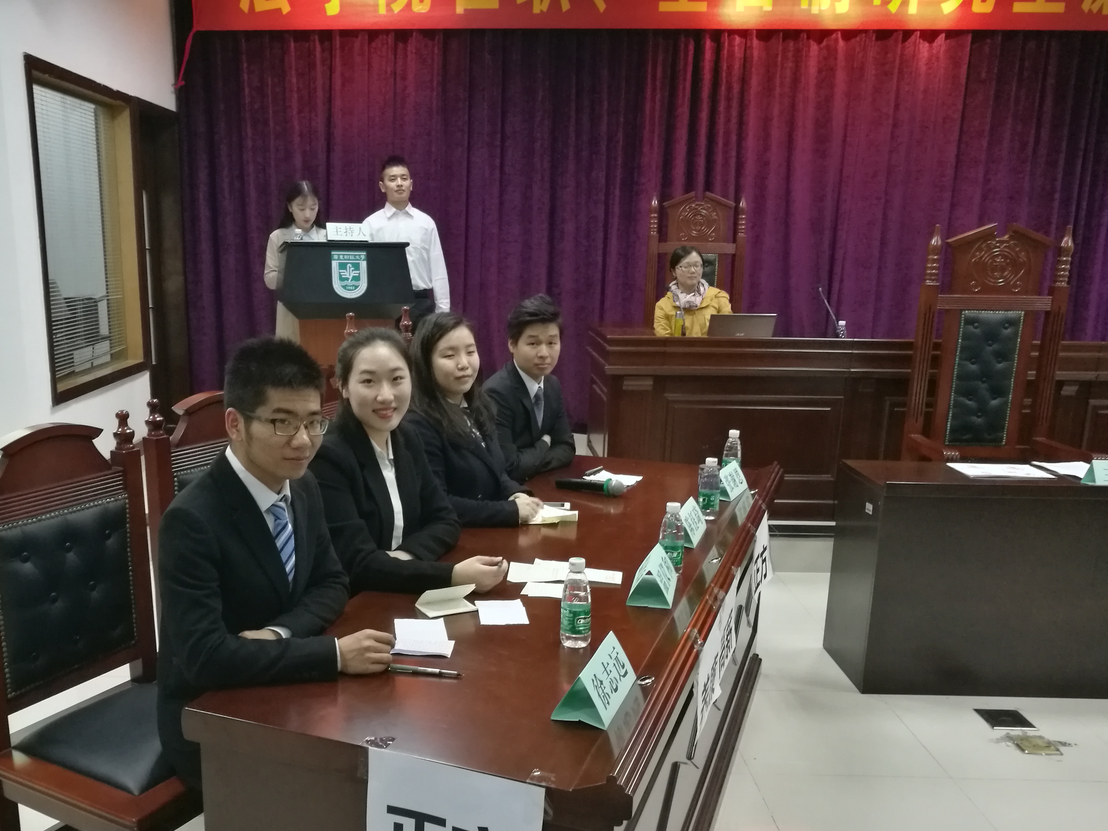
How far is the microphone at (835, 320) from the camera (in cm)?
511.6
